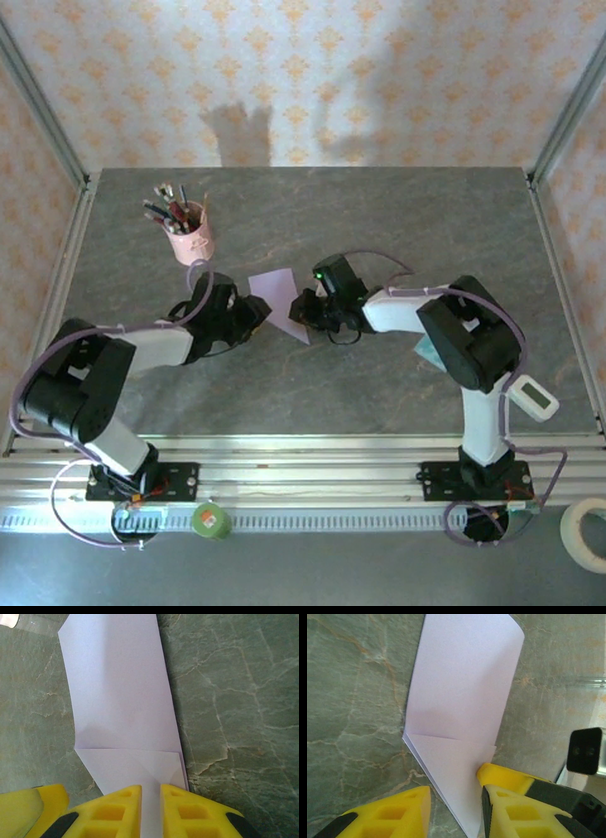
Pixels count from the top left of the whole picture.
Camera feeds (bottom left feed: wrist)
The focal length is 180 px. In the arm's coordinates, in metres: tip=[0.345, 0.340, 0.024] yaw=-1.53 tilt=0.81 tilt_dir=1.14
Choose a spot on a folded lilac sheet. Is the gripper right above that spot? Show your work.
Folded lilac sheet: at (121, 693)
Where the gripper would land: (157, 790)
Offset right in the picture ≈ -0.026 m
Offset up in the picture ≈ 0.051 m
Picture right, in the arm's axes = (cos(yaw), sin(yaw)) = (cos(-1.53), sin(-1.53)) = (0.041, -0.999)
Picture up, in the arm's axes = (-sin(yaw), cos(yaw)) = (0.999, 0.041)
Move = offset right · picture right + offset up · picture up = -0.026 · (0.041, -0.999) + 0.051 · (0.999, 0.041) = (0.050, 0.028) m
Goal = tip + move = (0.345, 0.340) + (0.050, 0.028) = (0.395, 0.368) m
Length of the move = √(0.050² + 0.028²) = 0.057 m
Lined up (within 0.02 m)? 0.057 ≥ 0.02, so no
